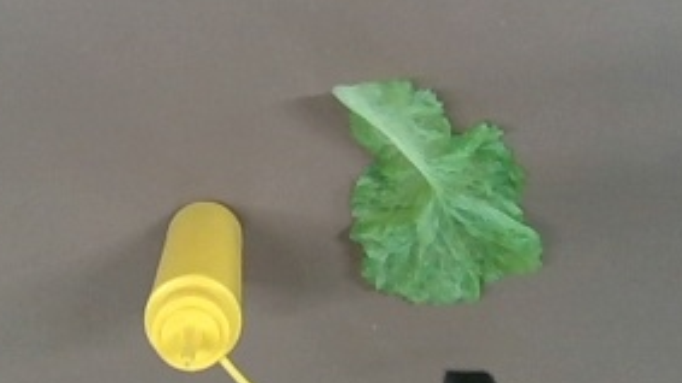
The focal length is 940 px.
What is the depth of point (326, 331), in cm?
60.2
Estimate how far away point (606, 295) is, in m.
0.60
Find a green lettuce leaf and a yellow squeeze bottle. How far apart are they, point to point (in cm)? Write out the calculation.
Green lettuce leaf: pixel (432, 193), depth ~ 56.7 cm
Yellow squeeze bottle: pixel (193, 285), depth ~ 45.8 cm
Gap in the image plane ~ 14.3 cm
Depth gap = 56.7 - 45.8 = 10.9 cm
Straight-line distance = sqrt(gap in the image plane**2 + depth gap**2) = sqrt(14.3**2 + 10.9**2) = 18.0 cm
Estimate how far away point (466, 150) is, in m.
0.57
